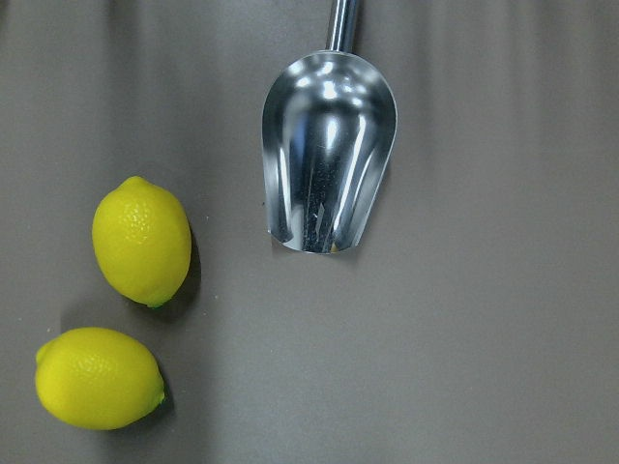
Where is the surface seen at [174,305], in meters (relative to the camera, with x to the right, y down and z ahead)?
(-0.110, 0.061, 0.362)

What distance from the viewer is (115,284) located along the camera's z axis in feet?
1.012

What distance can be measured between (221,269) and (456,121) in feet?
0.743

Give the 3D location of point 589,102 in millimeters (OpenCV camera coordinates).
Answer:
(229, -105, 367)

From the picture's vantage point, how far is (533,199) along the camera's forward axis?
0.368m

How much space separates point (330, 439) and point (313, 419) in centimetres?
2.2

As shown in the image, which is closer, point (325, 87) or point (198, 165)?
point (325, 87)

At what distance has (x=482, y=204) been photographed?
14.45 inches

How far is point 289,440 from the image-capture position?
36.7 cm

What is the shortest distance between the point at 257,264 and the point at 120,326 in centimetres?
12.1

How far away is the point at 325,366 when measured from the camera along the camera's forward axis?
14.44 inches

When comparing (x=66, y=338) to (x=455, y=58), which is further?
(x=455, y=58)

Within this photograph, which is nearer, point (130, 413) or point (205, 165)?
point (130, 413)

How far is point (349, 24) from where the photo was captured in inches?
12.40

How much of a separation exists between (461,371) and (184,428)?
0.763ft

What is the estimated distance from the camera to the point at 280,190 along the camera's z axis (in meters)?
0.343

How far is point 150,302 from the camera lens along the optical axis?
31.7 cm

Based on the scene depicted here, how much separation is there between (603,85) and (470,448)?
32.0cm

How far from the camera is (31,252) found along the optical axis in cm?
35.7

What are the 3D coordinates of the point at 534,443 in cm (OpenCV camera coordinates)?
(18.8, 17.9, 37.4)

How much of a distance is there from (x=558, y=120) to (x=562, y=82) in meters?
0.031
